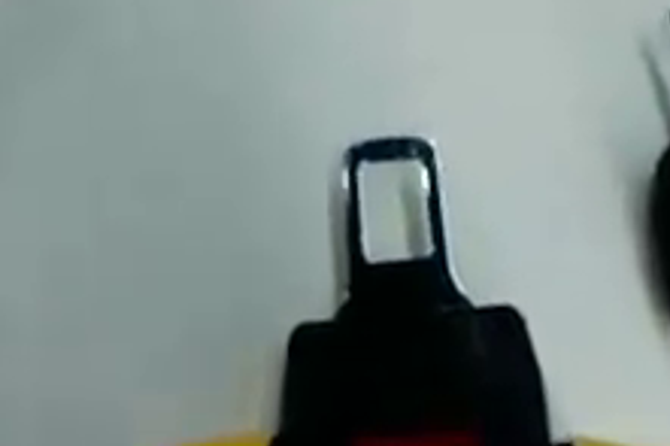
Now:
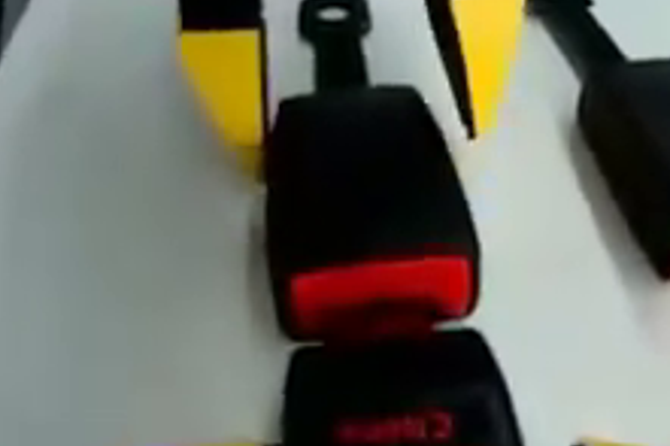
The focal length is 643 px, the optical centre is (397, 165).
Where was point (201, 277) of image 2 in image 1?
out of view
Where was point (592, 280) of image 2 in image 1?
out of view
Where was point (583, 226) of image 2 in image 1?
out of view
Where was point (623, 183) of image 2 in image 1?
out of view
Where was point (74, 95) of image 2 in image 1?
out of view
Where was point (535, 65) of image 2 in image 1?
out of view
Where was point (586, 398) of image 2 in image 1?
out of view
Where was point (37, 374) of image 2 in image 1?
out of view
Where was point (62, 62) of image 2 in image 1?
out of view
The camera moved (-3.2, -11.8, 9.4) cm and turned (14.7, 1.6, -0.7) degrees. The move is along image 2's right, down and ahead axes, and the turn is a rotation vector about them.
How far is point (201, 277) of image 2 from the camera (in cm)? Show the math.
In image 1: out of view, so can't triangulate
Depth by eye ≈ 17.1 cm
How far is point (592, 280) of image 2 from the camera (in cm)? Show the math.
In image 1: out of view, so can't triangulate
Depth by eye ≈ 17.2 cm
